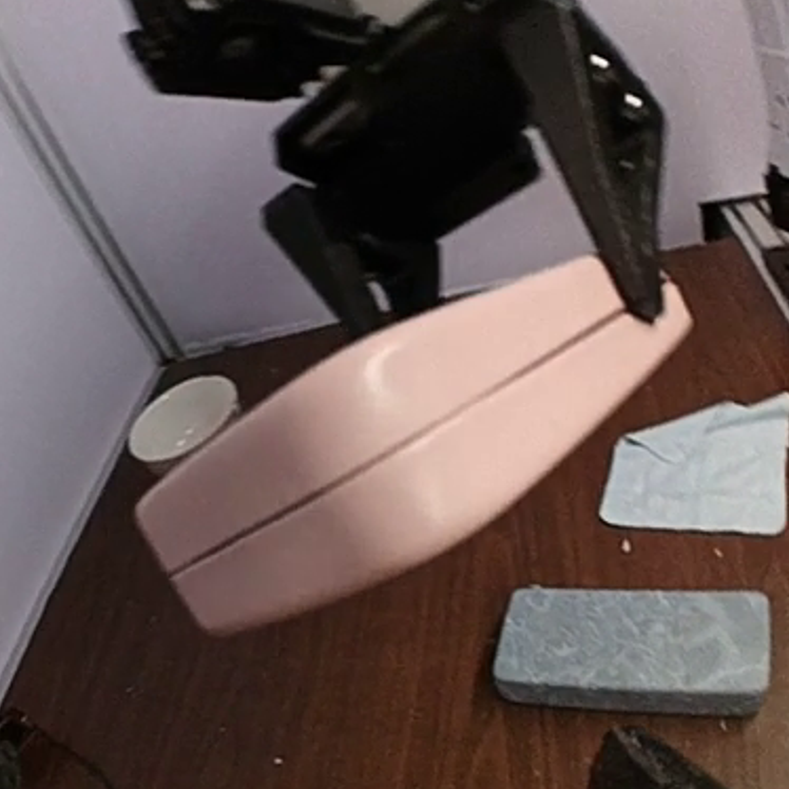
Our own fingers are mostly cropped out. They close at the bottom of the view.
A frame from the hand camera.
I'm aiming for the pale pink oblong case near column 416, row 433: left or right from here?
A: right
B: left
A
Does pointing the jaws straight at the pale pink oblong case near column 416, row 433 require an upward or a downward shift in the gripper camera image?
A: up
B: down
A
